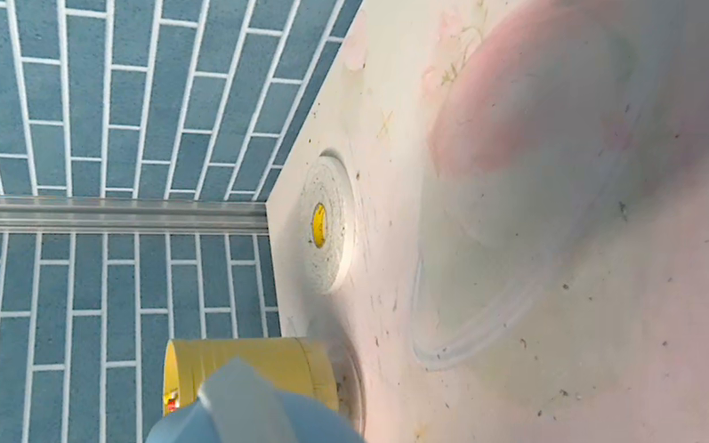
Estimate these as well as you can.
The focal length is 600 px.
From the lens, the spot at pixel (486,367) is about 0.375 meters away.
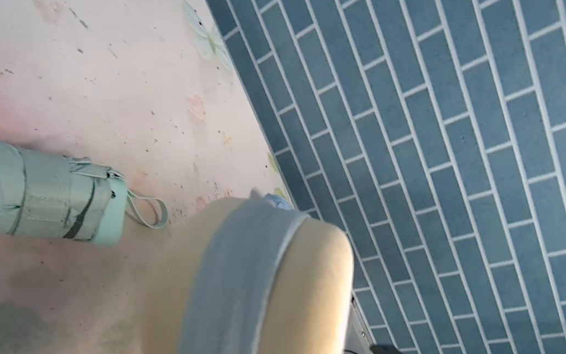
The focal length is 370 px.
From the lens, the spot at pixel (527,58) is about 0.561 meters away.
